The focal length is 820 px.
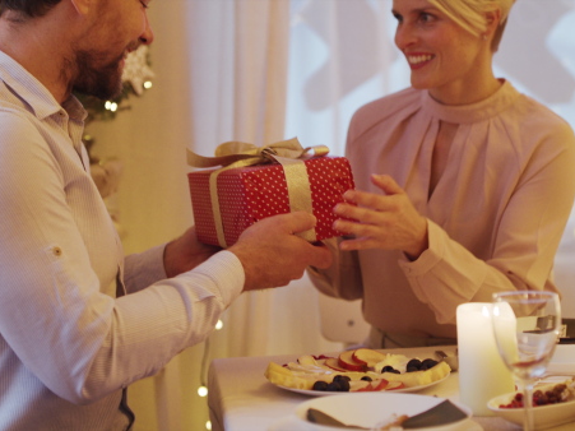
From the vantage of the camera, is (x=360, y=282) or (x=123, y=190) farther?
(x=123, y=190)

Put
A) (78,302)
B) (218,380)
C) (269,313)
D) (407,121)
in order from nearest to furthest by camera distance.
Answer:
(78,302)
(218,380)
(407,121)
(269,313)

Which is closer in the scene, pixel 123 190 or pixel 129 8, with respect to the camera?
pixel 129 8

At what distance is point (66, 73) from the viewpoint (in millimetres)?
1488

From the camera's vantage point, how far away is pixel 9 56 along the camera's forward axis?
1394 millimetres

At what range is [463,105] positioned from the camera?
2058mm

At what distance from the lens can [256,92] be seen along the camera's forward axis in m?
2.85

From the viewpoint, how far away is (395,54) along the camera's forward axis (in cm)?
295

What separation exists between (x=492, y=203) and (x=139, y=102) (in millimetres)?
1439

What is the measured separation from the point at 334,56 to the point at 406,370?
1726 millimetres

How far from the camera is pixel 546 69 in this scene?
121 inches

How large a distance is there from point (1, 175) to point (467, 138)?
1216mm

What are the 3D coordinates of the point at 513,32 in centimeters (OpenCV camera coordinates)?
(83, -67, 304)

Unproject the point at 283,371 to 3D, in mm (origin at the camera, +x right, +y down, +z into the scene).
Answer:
(-6, 255, 1346)

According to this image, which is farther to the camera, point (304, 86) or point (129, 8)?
point (304, 86)

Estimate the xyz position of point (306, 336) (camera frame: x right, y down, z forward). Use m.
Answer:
(0.07, 0.44, 2.98)

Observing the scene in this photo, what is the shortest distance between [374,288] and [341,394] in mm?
920

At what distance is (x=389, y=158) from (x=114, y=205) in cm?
105

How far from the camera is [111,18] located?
1481mm

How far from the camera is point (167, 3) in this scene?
9.46 ft

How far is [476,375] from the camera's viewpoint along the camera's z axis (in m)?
1.23

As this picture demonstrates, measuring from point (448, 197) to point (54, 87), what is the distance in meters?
0.99

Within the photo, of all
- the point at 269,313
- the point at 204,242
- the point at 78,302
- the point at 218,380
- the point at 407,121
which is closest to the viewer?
the point at 78,302
